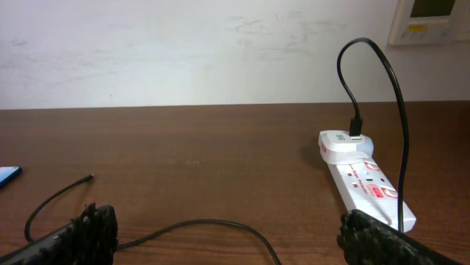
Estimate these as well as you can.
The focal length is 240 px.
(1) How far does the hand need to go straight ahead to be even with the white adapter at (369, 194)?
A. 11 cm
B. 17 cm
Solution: B.
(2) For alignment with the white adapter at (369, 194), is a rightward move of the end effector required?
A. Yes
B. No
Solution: A.
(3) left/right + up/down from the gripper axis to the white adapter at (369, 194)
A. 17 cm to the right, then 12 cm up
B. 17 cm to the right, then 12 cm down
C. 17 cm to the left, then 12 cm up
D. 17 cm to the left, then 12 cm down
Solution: B.
